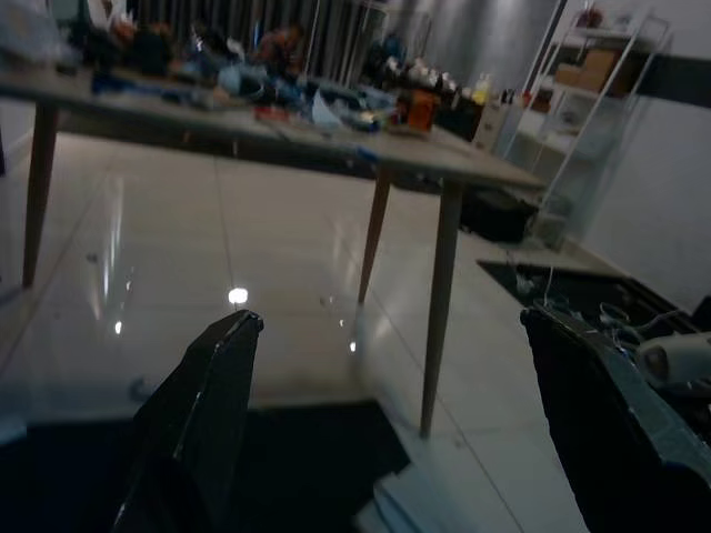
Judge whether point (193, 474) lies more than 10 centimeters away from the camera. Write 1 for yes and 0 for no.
0
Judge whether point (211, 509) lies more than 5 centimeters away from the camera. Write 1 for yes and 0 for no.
1
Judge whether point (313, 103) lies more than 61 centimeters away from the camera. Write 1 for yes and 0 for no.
1
